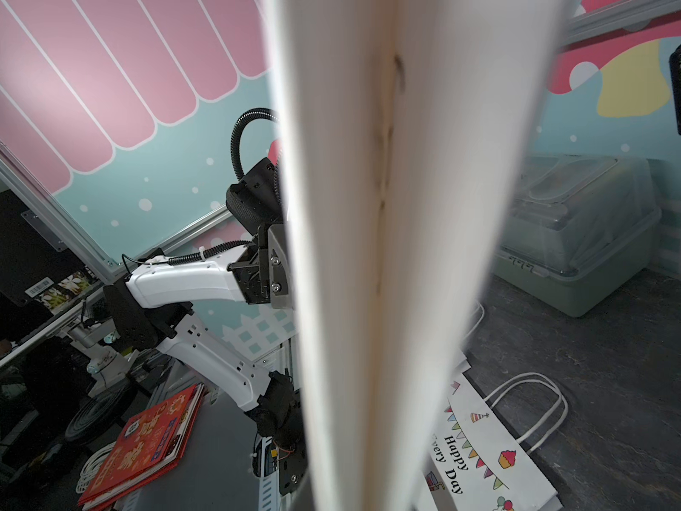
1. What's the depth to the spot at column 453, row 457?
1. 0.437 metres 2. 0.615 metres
1
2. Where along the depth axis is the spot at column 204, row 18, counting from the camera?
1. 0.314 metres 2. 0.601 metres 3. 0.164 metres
2
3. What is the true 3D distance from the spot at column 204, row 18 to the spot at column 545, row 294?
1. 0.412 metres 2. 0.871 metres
2
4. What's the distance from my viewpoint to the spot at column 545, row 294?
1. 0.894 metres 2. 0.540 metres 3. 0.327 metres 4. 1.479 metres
2
